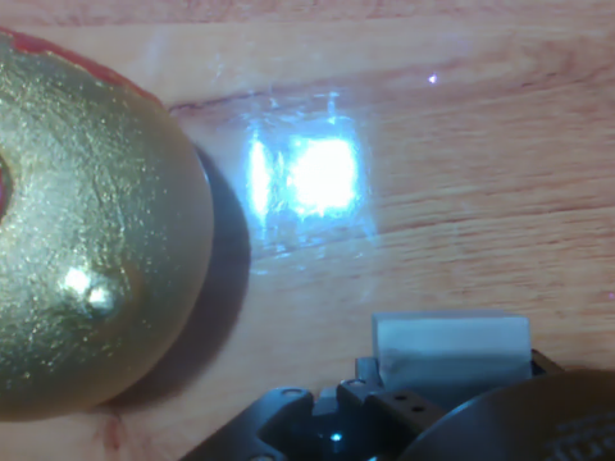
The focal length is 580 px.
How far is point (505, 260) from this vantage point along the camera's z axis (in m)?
0.269

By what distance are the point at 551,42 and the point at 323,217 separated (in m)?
0.139

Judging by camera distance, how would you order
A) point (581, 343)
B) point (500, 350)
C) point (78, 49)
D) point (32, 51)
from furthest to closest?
point (78, 49) → point (581, 343) → point (32, 51) → point (500, 350)

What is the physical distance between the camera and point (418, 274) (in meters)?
0.270

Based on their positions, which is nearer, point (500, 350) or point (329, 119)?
point (500, 350)

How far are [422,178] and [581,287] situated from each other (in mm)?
91

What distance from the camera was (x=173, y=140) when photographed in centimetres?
20.6

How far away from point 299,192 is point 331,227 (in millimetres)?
23

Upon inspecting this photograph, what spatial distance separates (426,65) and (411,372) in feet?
0.554

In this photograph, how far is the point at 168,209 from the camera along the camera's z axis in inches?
7.53

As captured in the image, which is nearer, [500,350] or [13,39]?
[500,350]

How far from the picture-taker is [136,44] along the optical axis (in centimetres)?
28.6

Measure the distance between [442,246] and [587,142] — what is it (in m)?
0.086

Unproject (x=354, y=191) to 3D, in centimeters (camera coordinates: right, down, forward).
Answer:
(2.2, -1.9, 27.5)

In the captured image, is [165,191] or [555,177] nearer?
[165,191]

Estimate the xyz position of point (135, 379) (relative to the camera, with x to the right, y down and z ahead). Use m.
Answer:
(-0.060, 0.053, 0.209)

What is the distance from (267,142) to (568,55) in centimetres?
15.1

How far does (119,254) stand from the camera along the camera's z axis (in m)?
0.175

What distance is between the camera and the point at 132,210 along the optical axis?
0.179 m

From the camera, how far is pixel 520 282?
0.268 meters

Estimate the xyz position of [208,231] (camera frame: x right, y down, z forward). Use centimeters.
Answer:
(-3.6, 0.0, 21.6)

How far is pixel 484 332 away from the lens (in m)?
0.161

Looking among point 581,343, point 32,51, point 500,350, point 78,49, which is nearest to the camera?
point 500,350
